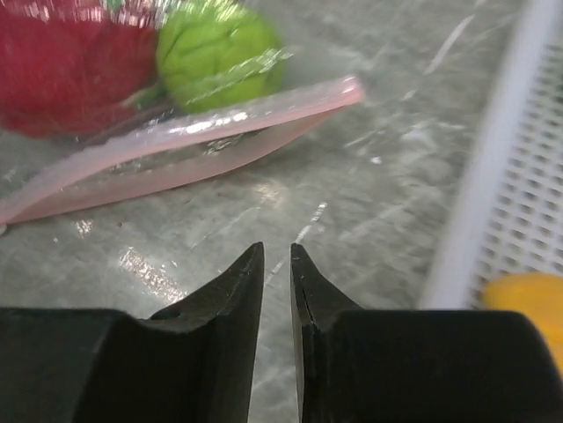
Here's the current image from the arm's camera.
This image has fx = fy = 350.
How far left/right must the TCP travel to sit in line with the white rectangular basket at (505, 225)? 153 millimeters to the right
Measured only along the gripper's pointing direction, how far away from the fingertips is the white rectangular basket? 62 millimeters
